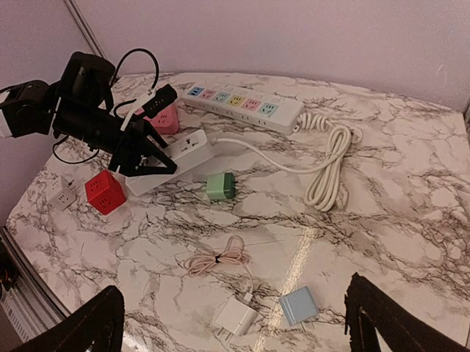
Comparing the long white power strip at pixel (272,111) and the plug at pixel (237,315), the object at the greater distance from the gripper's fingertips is the long white power strip.
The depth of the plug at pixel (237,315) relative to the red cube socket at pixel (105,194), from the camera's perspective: closer.
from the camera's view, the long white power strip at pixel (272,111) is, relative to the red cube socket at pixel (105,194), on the right.
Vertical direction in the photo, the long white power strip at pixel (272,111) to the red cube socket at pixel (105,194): down.
